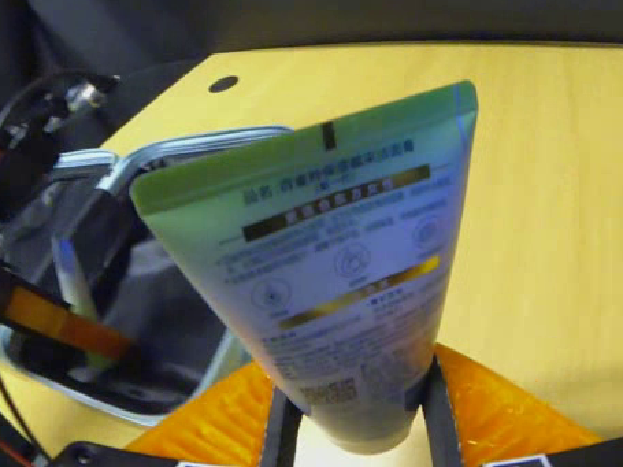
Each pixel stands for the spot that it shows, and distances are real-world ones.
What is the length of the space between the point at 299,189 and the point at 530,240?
328mm

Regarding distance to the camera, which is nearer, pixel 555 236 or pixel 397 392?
pixel 397 392

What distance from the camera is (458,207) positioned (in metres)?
0.074

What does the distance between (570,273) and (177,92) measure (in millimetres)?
709

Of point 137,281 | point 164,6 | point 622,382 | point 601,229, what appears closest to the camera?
point 622,382

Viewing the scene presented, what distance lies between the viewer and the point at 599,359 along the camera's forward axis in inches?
9.72

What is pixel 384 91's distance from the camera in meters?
0.549

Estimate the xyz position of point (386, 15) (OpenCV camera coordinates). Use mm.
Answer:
(110, -373, 586)

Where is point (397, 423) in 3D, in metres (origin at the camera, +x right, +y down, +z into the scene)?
(0.026, 0.072, 0.130)

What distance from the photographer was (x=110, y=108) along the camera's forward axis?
964mm

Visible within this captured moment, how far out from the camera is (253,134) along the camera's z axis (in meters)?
0.405

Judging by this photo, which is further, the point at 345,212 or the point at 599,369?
the point at 599,369

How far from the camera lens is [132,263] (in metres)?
0.431

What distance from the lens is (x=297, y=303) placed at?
7.4cm

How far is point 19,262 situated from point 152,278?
0.183 m

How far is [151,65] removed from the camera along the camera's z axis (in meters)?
0.845

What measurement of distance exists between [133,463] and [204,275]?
5.6 centimetres

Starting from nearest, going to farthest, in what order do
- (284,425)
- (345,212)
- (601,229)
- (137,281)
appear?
(345,212) → (284,425) → (601,229) → (137,281)

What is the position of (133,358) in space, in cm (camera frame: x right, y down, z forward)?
(-15.8, 12.9, 35.5)

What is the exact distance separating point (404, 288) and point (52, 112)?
24.4cm

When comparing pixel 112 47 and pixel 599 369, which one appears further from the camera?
pixel 112 47

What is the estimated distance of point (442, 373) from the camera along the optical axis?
0.126 metres
